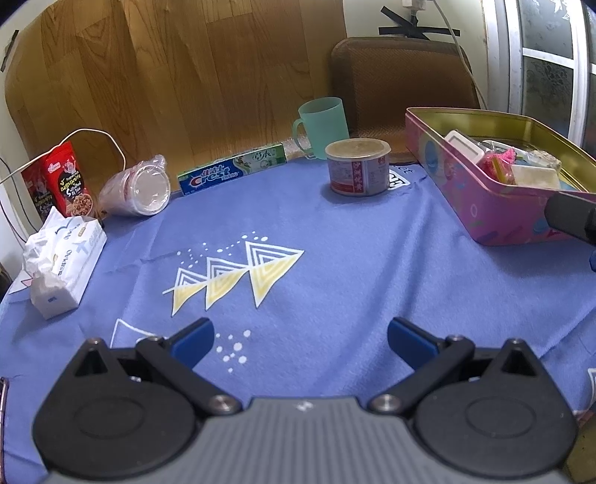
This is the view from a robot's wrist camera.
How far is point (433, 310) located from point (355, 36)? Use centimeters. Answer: 55.5 cm
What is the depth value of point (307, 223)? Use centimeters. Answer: 31.7 cm
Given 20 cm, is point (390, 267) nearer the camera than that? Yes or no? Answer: no
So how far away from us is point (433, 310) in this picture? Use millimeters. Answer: 197 mm
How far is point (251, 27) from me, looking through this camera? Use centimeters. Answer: 39.0 cm
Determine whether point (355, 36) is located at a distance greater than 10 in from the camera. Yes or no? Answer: yes
